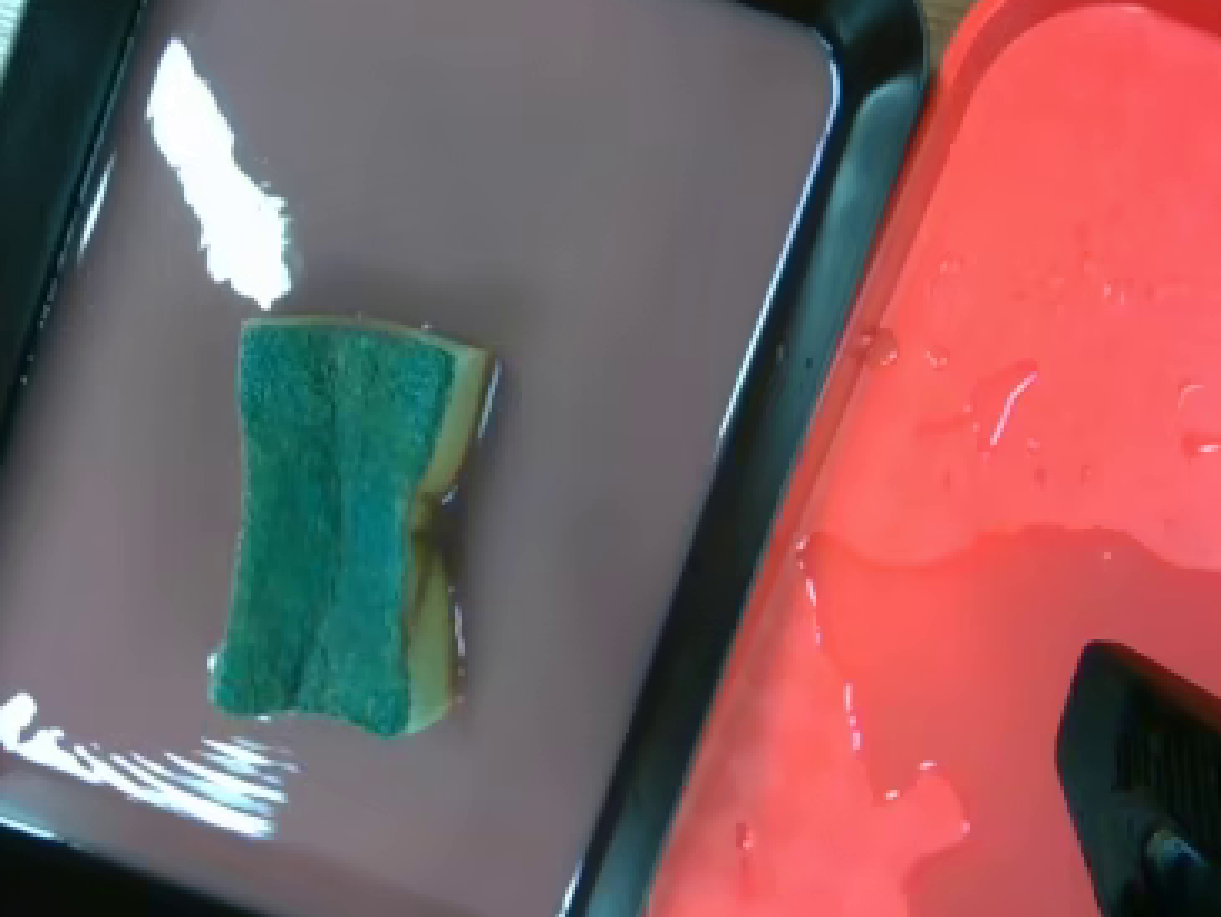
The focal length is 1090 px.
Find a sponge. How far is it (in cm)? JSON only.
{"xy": [339, 520], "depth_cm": 24.4}
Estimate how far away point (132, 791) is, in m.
0.274
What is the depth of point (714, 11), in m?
0.264
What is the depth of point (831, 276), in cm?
25.4
